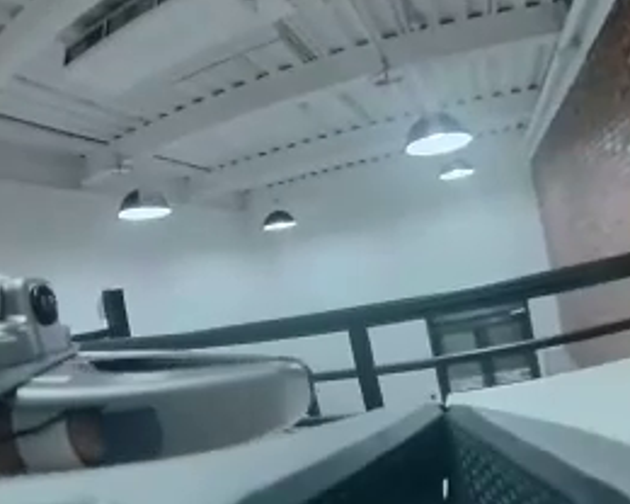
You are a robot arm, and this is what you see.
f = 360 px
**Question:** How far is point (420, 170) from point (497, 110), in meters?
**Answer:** 1.507 m.

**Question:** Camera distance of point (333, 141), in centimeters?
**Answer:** 504.3 cm.

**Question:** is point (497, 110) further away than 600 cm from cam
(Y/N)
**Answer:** N.

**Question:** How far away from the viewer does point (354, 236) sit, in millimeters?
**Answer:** 5765 mm.

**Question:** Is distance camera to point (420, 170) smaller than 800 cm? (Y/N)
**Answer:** Y.

